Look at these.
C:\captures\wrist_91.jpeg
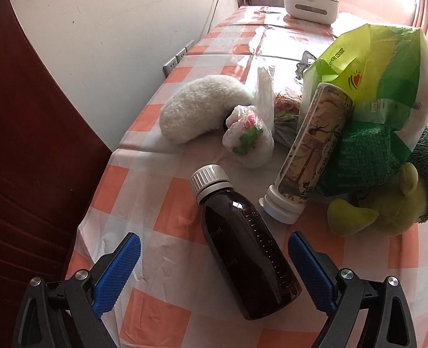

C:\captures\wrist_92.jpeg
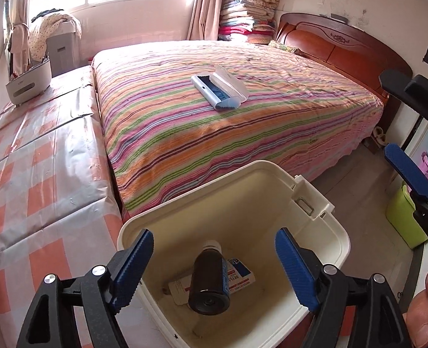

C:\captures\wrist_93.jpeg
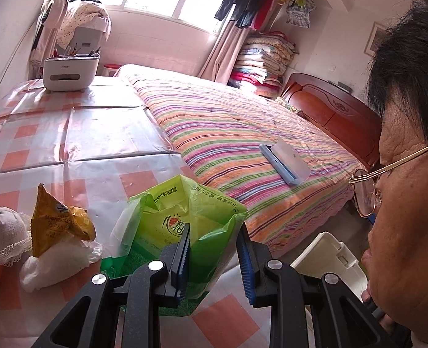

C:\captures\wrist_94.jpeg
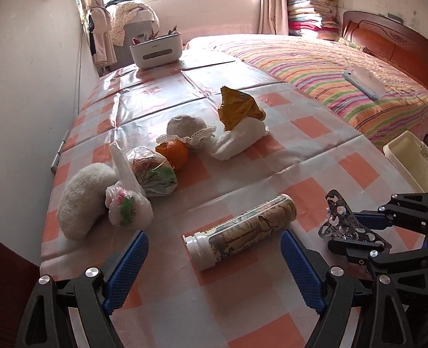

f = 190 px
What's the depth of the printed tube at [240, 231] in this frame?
Roughly 15 cm.

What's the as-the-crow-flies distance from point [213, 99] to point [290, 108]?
Roughly 16 cm.

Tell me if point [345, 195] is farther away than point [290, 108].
No.

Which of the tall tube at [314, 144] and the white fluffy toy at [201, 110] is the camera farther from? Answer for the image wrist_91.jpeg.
The white fluffy toy.

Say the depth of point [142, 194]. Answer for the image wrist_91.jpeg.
Roughly 18 cm.

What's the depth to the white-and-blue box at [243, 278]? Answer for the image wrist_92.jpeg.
Roughly 28 cm.

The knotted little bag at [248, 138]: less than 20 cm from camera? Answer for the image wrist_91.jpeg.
Yes.

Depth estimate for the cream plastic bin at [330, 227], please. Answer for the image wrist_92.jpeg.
Roughly 20 cm.

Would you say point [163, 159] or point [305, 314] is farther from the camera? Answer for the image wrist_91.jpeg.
Point [163, 159].

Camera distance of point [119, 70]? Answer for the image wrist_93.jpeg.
Roughly 112 cm.

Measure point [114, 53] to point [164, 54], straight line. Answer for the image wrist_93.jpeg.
Roughly 70 cm.

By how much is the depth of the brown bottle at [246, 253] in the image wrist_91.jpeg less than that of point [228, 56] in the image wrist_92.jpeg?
69 cm.

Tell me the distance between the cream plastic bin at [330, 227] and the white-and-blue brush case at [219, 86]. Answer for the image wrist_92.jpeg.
Roughly 36 cm.

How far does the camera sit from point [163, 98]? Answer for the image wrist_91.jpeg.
Roughly 26 cm.

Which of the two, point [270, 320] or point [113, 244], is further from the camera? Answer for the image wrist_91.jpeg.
Point [113, 244].

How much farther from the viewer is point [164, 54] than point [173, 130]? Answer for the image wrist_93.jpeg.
Roughly 171 cm.

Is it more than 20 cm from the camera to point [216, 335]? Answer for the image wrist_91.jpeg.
No.

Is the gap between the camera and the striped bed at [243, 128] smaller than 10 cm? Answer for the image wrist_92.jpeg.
No.

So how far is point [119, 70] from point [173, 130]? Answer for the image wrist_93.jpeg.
Roughly 108 cm.

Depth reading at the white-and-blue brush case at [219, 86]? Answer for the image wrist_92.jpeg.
Roughly 40 cm.

